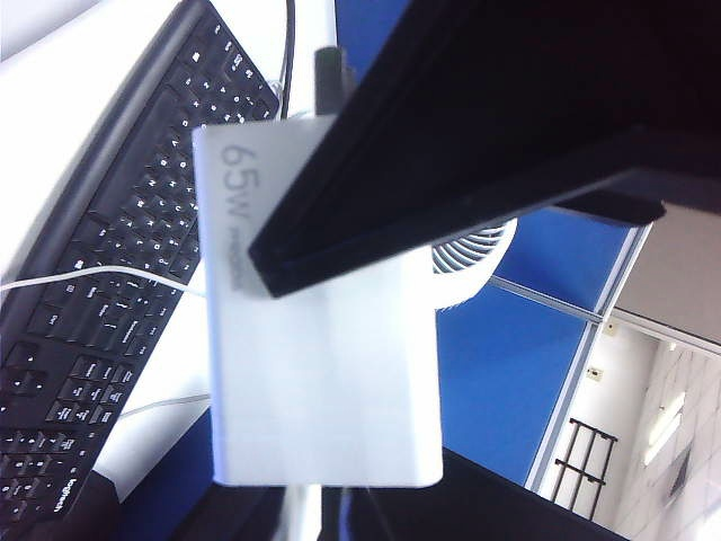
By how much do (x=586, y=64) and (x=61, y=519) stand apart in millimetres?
96

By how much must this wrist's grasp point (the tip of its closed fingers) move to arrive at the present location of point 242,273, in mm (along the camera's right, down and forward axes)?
(-14, -36, -1)

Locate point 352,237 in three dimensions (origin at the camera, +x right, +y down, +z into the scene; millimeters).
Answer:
(-3, -6, 90)

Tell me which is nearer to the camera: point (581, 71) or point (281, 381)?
point (581, 71)

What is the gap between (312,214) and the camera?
0.089m

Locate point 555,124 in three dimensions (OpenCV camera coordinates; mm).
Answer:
(26, -20, 70)

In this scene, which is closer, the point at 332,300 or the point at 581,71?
the point at 581,71

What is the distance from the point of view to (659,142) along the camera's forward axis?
56 mm

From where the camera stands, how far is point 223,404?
0.096 m

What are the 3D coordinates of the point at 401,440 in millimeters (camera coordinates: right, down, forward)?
(6, 31, 92)

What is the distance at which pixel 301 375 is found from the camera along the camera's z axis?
9.3cm

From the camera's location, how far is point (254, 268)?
94mm

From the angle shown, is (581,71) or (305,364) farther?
(305,364)

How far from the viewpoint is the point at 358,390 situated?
0.093 meters

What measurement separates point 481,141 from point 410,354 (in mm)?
40

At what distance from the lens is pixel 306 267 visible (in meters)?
0.092

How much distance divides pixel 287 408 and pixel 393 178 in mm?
45

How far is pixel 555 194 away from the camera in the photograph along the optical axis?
75mm

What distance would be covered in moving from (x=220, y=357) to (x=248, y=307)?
0.037 ft

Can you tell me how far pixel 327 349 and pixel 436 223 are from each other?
0.030 metres

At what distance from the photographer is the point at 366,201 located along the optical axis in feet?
0.289

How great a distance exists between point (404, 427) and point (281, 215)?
0.144 feet

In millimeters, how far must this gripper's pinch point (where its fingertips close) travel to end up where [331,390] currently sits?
16
